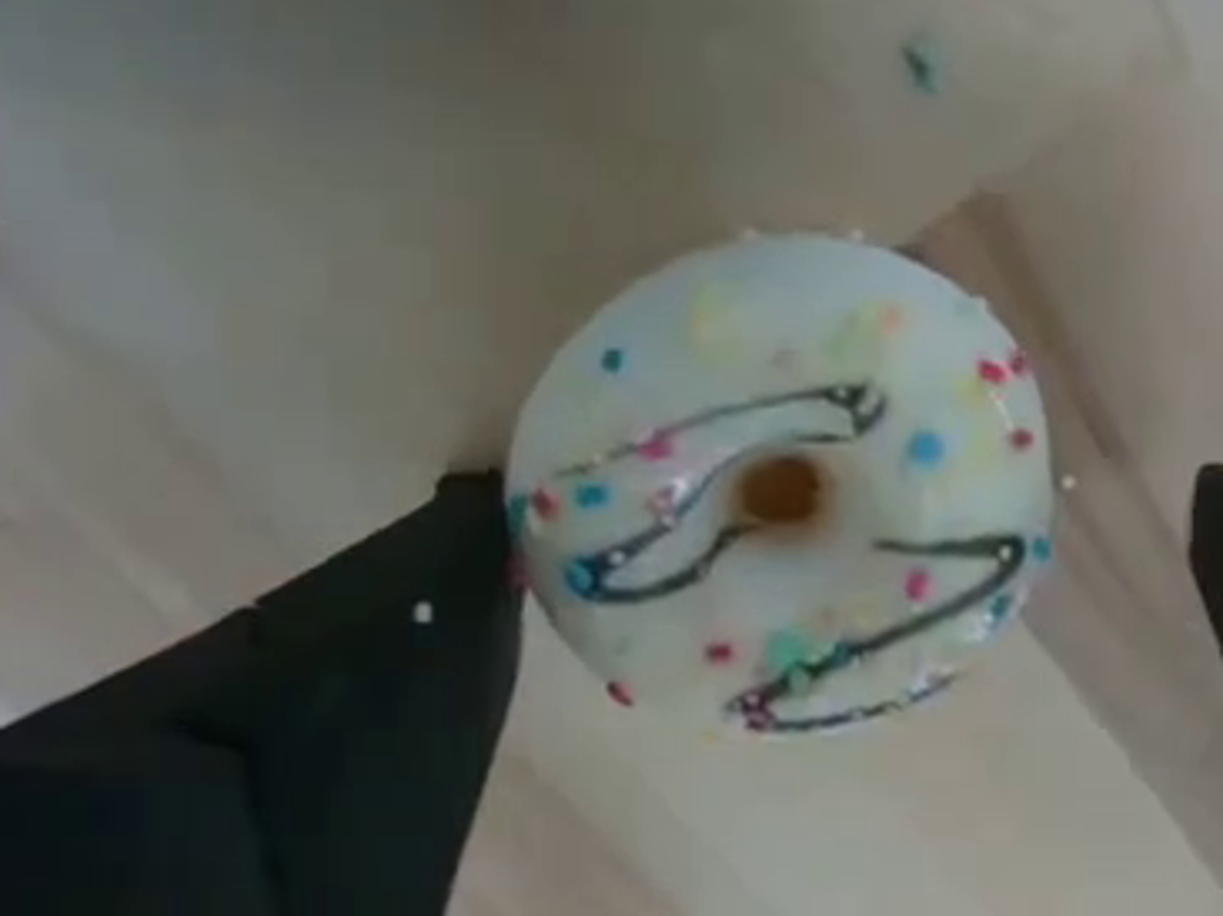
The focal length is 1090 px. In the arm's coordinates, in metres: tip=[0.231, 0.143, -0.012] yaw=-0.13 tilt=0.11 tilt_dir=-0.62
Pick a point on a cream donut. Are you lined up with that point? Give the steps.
Cream donut: pixel (780, 469)
Where the gripper would land: (860, 508)
Gap right in the image ≈ -0.009 m
Gap up in the image ≈ 0.011 m
Image right, in the arm's axes = (cos(yaw), sin(yaw)) = (cos(-0.13), sin(-0.13)) = (0.992, -0.130)
Image up, in the arm's axes = (-sin(yaw), cos(yaw)) = (0.130, 0.992)
Move = gap right * image right + gap up * image up = -0.009 * (0.992, -0.130) + 0.011 * (0.130, 0.992) = (-0.007, 0.012) m
Target = tip + move = (0.231, 0.143) + (-0.007, 0.012) = (0.224, 0.155) m
Length of the move = sqrt((-0.007)^2 + 0.012^2) = 0.014 m
Lined up (within 0.02 m)? 0.014 < 0.02, so yes
